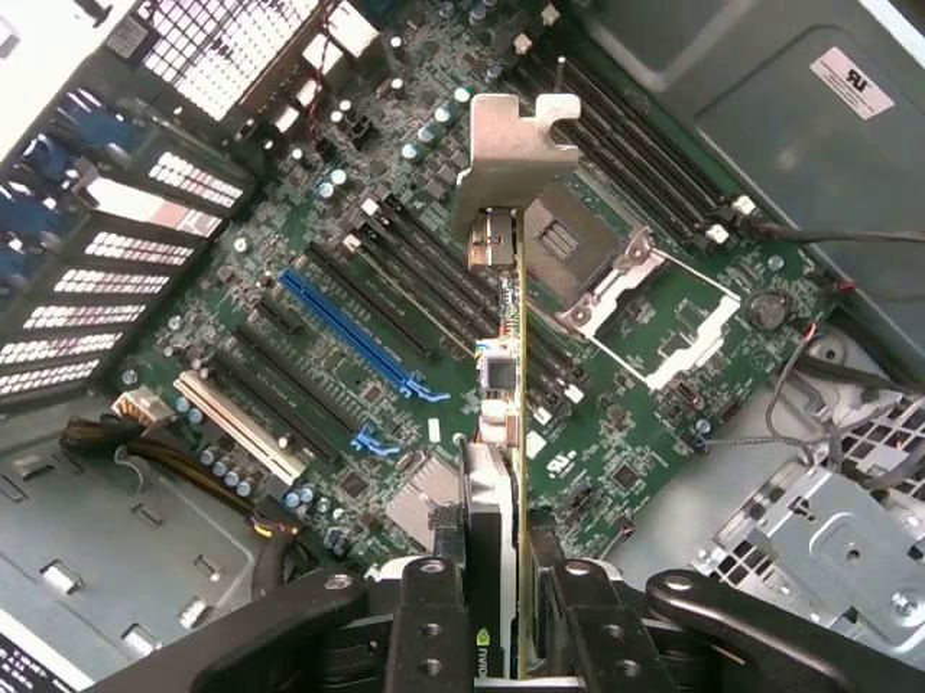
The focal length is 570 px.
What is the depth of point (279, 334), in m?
0.324
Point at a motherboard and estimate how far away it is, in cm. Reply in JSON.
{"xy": [320, 347], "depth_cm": 32.5}
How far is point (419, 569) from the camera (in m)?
0.107
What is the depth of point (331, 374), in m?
0.326
